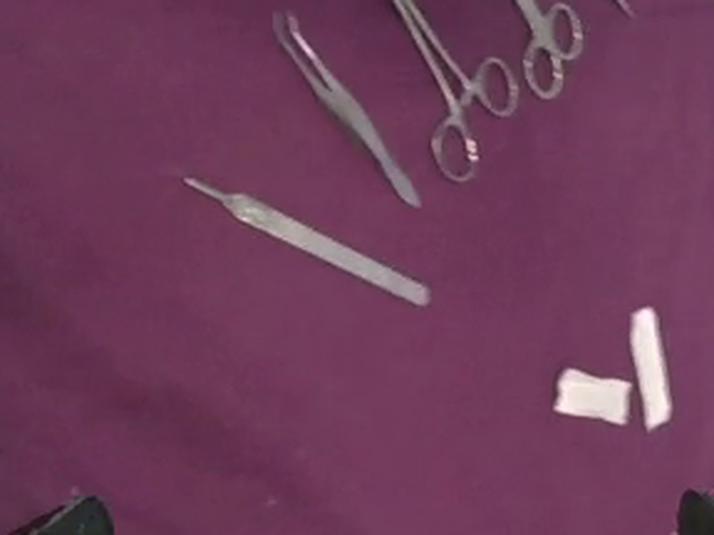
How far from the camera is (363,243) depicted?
1.290ft

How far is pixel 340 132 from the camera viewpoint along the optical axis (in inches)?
15.12

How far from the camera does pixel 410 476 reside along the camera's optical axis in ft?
1.348

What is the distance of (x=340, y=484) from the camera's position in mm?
383

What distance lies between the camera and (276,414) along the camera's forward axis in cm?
36.2

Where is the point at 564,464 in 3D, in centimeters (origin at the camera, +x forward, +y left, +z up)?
(48.7, -10.7, -10.2)

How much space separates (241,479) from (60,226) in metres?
0.111

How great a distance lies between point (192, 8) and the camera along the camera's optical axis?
0.338 meters

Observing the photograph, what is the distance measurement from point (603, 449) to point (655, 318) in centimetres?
8.8

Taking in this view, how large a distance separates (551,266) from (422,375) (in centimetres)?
10.4

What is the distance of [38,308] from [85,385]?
0.094ft

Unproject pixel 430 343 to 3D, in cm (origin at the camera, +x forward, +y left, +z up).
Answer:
(42.0, -3.2, -3.3)

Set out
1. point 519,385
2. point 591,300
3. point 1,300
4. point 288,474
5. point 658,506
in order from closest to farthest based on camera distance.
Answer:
1. point 1,300
2. point 288,474
3. point 519,385
4. point 591,300
5. point 658,506

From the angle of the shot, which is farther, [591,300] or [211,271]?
[591,300]

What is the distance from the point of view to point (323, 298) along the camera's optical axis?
1.241 ft

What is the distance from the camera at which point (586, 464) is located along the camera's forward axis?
501 mm

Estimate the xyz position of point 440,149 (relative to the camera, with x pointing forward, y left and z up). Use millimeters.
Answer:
(423, -36, 50)

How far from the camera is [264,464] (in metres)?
0.358

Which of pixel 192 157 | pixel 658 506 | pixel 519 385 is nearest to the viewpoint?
pixel 192 157

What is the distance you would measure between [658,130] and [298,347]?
28.4cm

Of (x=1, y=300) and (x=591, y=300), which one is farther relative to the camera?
(x=591, y=300)

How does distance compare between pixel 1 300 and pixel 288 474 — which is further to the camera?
pixel 288 474

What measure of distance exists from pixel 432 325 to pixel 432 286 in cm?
1.7
